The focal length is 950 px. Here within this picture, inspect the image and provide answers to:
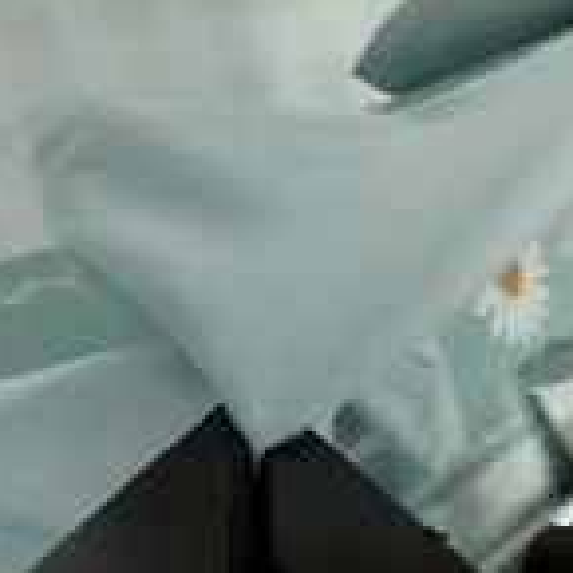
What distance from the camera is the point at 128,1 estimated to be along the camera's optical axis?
55.9 centimetres

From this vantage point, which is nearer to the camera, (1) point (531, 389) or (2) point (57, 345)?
(2) point (57, 345)

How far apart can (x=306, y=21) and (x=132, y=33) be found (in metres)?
0.143

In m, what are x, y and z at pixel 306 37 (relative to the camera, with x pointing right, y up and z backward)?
(0.013, 0.169, -0.646)

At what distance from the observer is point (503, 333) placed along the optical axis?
738 mm

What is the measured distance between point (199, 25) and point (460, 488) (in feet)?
1.208

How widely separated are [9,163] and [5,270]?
2.26 inches

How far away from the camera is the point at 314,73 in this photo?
0.644 metres

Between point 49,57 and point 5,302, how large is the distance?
141mm

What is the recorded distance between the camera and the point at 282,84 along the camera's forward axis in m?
0.624

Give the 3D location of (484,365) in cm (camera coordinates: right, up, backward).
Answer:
(14.9, -6.0, -71.8)

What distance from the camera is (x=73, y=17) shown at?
53.3cm

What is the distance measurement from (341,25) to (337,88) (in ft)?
0.159

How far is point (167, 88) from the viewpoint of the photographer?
1.854 ft

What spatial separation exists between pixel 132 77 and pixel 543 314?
398mm

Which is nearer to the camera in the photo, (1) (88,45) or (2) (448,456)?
(1) (88,45)

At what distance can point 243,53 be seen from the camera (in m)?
0.608

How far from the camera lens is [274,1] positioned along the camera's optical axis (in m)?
0.633

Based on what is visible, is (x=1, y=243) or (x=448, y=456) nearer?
(x=1, y=243)

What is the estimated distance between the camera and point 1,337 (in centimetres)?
47.0

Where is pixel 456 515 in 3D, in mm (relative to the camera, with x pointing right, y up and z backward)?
(121, -163, -678)
